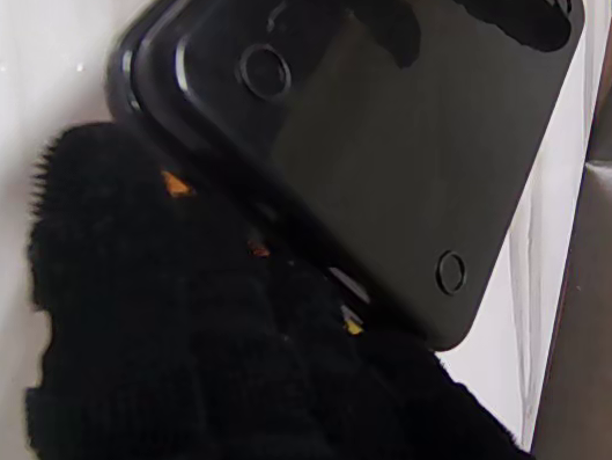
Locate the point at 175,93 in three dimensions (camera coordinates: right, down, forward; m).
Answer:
(-0.019, -0.021, 0.105)

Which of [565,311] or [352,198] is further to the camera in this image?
[565,311]

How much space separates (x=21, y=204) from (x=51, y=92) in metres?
0.04

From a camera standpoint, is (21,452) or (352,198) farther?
(21,452)

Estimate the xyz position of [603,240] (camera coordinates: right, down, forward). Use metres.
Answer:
(0.253, 0.009, 0.502)

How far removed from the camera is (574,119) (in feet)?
1.74

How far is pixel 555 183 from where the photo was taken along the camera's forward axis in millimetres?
504

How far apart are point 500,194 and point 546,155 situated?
1.216 feet

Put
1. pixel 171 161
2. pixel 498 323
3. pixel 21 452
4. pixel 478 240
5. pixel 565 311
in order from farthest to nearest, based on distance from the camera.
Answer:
pixel 565 311 → pixel 498 323 → pixel 21 452 → pixel 478 240 → pixel 171 161

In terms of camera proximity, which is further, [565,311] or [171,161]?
[565,311]

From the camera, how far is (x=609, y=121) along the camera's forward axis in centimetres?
56.1

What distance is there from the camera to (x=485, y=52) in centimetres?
15.3

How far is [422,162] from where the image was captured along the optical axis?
135mm

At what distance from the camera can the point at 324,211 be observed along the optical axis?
0.387 ft

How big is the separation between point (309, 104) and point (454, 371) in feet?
0.99

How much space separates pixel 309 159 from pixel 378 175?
0.67 inches

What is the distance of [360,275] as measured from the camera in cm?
12.4

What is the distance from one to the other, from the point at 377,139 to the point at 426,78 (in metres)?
0.02

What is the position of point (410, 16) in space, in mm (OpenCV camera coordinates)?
(23, -47, 137)

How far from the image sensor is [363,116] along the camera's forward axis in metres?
0.13

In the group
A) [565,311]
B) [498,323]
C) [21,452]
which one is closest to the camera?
[21,452]

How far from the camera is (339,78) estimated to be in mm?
123

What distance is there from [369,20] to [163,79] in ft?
0.15
